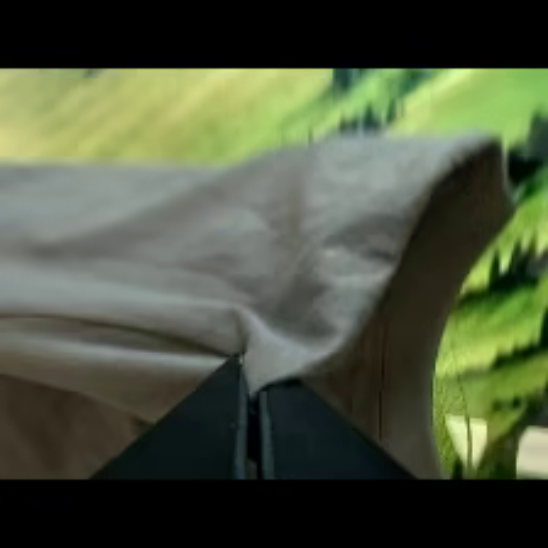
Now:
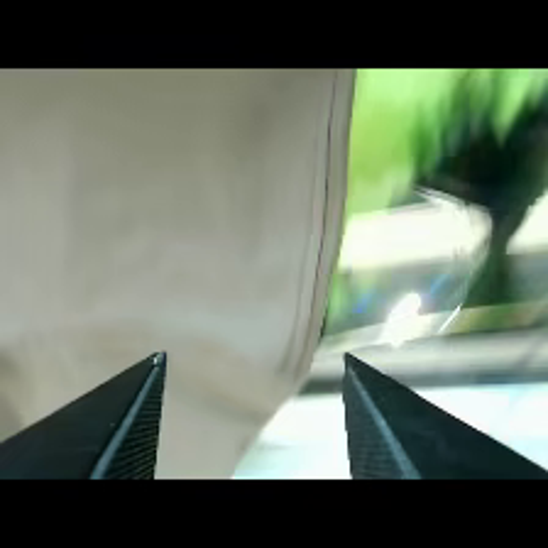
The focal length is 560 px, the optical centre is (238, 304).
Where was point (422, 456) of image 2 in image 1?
on the gripper
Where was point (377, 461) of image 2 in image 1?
on the gripper
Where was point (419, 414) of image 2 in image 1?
on the gripper
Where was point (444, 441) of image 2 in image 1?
on the gripper
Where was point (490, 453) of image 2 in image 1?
on the gripper
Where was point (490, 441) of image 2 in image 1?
on the gripper
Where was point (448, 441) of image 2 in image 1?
on the gripper
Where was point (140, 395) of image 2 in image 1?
on the gripper
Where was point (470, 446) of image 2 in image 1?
on the gripper
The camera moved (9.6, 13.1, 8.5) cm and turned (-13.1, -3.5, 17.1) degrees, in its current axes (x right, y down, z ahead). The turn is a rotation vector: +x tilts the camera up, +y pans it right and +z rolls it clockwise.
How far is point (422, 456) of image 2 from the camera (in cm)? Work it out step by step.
In image 1: it moves with the camera, so can't triangulate
Estimated depth ≈ 10.9 cm
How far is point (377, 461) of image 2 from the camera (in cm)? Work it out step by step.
In image 1: it moves with the camera, so can't triangulate
Estimated depth ≈ 13.4 cm
